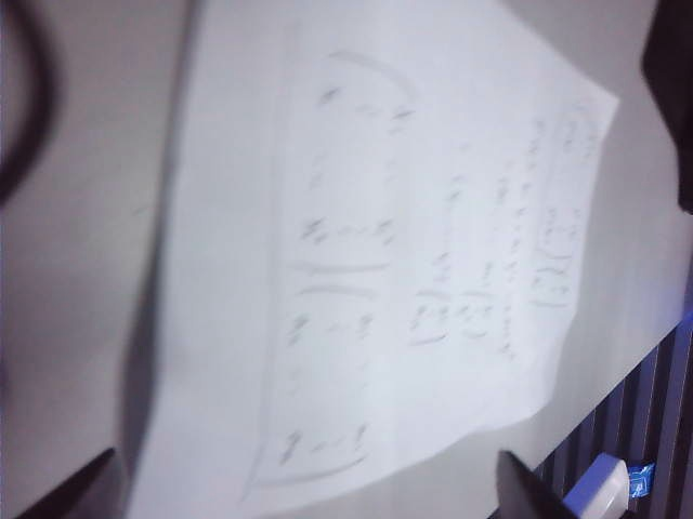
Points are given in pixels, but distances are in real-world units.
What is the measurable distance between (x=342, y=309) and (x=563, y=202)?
7.60 inches

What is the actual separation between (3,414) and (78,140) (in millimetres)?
66

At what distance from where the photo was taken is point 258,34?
0.467 ft

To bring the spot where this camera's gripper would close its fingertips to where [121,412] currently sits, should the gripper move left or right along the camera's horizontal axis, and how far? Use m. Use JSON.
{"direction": "left", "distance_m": 0.054}

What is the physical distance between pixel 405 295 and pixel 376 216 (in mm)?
41

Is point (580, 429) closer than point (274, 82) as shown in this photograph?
No

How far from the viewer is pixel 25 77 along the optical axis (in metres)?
0.105

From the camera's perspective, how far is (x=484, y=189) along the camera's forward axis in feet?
0.798

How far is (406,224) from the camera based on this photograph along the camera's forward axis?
0.674 feet

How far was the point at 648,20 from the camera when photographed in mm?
365

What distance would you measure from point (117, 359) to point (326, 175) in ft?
0.283

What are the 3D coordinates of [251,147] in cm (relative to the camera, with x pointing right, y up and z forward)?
(-3.1, 3.4, 14.7)

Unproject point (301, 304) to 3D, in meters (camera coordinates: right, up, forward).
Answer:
(-0.019, -0.015, 0.172)

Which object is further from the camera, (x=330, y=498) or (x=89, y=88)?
(x=330, y=498)

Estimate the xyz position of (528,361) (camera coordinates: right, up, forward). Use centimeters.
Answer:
(11.0, -6.4, 31.3)

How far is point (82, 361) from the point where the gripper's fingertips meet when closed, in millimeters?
68

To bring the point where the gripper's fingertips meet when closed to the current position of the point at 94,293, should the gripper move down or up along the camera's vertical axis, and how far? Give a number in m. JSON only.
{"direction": "up", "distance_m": 0.030}

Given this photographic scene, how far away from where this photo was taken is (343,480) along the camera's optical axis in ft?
0.669

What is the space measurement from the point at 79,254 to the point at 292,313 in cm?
7.0

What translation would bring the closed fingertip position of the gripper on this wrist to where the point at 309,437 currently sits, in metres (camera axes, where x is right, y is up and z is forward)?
(-0.008, -0.029, 0.091)

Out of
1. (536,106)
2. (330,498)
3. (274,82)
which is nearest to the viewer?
(274,82)

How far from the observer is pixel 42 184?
0.112 metres

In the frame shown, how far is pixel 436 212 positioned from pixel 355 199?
0.171 feet

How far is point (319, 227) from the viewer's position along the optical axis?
6.76 inches

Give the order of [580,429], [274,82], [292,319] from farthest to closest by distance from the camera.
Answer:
[580,429], [292,319], [274,82]

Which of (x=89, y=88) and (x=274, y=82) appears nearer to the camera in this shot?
(x=89, y=88)

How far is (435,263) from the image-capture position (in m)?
0.225
